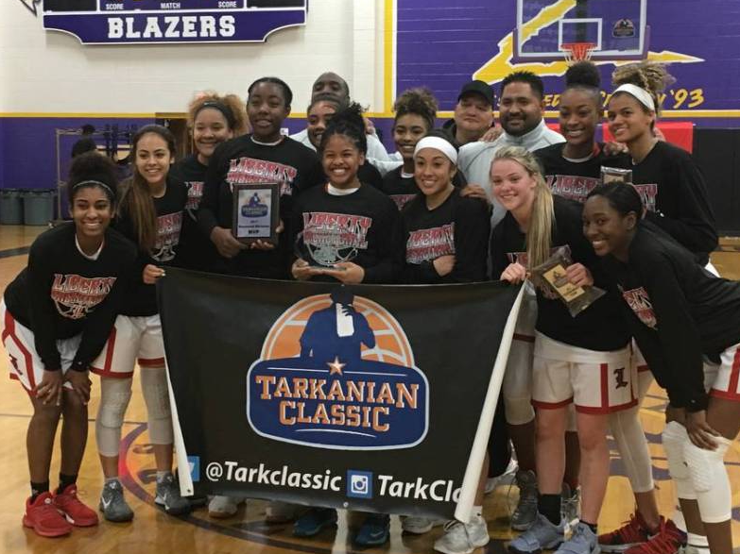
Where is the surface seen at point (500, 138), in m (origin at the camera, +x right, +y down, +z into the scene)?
(0.58, -0.62, 4.34)

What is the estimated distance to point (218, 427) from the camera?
12.2 feet

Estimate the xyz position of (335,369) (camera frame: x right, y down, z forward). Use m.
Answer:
(-0.13, 0.35, 3.61)

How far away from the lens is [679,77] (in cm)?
1472

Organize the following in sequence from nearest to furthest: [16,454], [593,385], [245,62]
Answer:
1. [593,385]
2. [16,454]
3. [245,62]

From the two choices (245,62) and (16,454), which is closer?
(16,454)

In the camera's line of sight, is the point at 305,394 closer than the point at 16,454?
Yes

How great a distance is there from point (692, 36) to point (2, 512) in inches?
519

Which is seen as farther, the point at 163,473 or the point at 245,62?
the point at 245,62

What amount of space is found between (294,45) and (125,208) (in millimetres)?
12140

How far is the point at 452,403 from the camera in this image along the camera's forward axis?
356cm

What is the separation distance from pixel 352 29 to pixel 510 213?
12201mm

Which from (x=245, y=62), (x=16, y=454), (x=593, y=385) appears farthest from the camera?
(x=245, y=62)

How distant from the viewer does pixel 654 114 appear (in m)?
3.65

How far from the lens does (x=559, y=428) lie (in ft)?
12.0

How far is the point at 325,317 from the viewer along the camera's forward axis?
11.9ft

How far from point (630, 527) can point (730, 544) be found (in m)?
0.56

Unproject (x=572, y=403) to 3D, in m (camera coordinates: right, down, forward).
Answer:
(0.80, 0.50, 3.85)

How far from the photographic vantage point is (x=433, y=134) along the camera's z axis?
3943 mm

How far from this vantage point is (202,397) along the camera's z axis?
12.3 ft

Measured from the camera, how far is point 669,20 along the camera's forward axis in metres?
14.6

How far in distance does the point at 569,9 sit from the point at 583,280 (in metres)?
12.2

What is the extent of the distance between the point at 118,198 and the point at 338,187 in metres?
0.88
